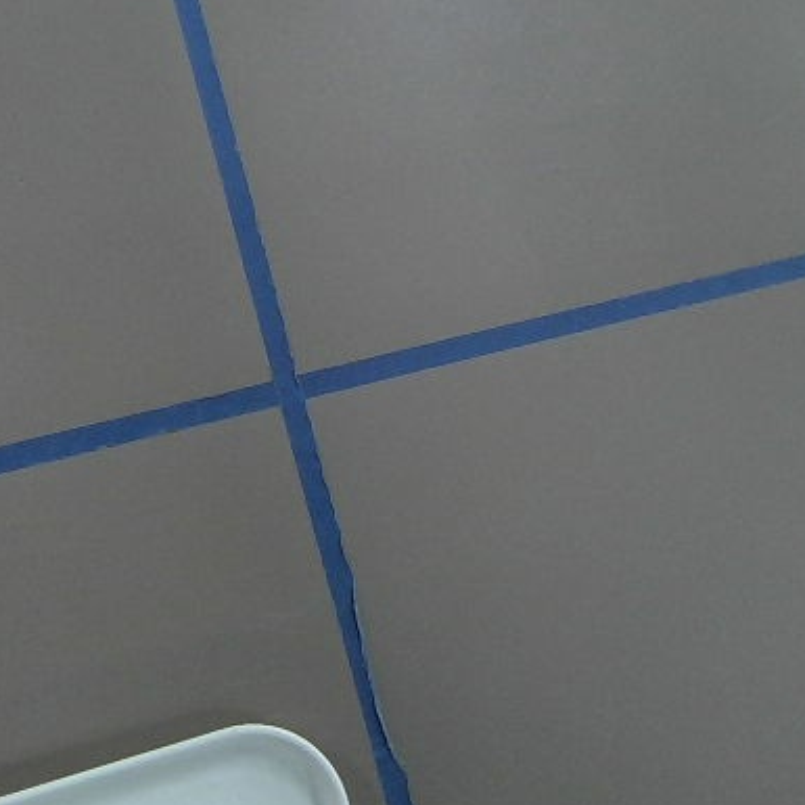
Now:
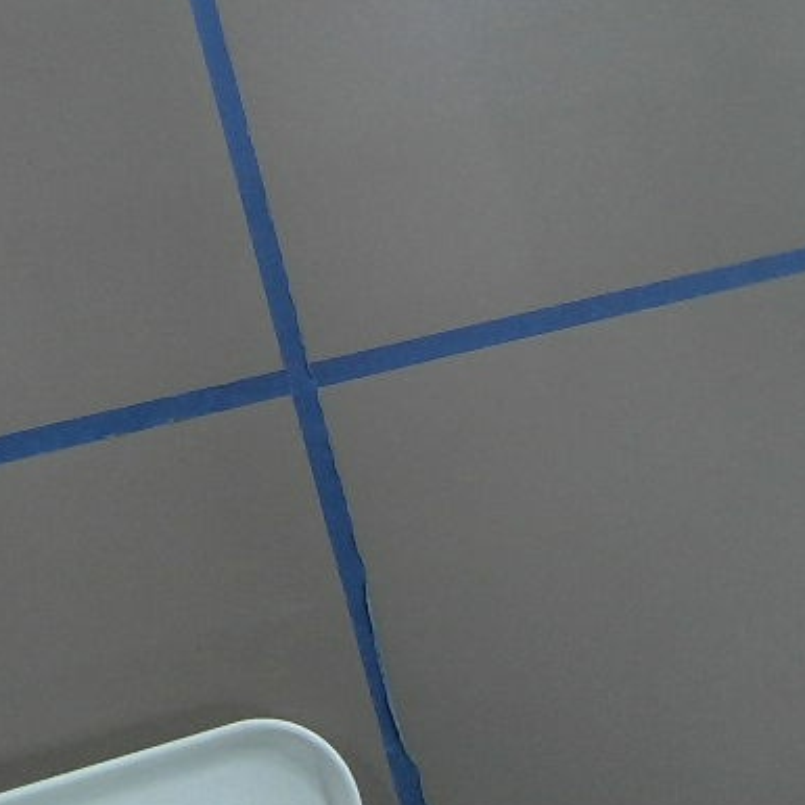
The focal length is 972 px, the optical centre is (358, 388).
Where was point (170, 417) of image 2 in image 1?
[160, 428]
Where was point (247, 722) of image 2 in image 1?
[237, 728]
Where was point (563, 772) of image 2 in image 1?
[548, 776]
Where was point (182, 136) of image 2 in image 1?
[172, 153]
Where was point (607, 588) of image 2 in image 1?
[591, 594]
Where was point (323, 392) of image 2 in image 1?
[310, 403]
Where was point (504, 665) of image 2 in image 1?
[490, 671]
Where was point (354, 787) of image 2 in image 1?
[342, 790]
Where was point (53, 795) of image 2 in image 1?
[46, 800]
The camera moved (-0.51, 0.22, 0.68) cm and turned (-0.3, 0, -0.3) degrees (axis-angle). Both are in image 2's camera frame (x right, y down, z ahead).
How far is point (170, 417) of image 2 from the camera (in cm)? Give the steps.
Same point in image 1: (160, 428)
Lens distortion: small
Without the rotation = (160, 428) rotated by (0.3, 0, 0.3) degrees = (160, 422)
Shift in x = 160 - 170 = -10 px
Pixels from centre = 160 - 358 = -198 px
Depth = (focal length × move right - pixels from centre × move ahead) / shift = (972 × (-0.51) - (-198) × 0.68) / (-10) = (-495.72 - (-134.64)) / (-10) = -361.08 / (-10) = 36.1 cm
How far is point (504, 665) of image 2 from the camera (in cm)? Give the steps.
Same point in image 1: (490, 671)
Lens distortion: small
Without the rotation = (490, 671) rotated by (0.3, 0, 0.3) degrees = (488, 666)
Shift in x = 488 - 504 = -16 px
Pixels from centre = 488 - 358 = 130 px
Depth = (focal length × move right - pixels from centre × move ahead) / shift = (972 × (-0.51) - 130 × 0.68) / (-16) = (-495.72 - 88.4) / (-16) = -584.12 / (-16) = 36.5 cm
